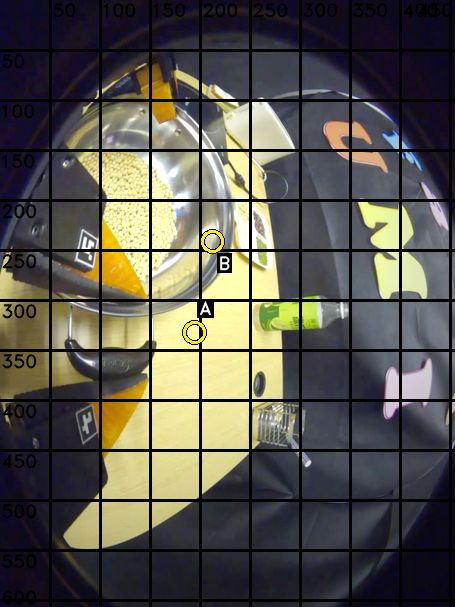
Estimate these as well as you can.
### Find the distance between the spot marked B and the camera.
227 millimetres

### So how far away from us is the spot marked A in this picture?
272 millimetres

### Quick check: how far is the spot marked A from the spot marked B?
124 millimetres

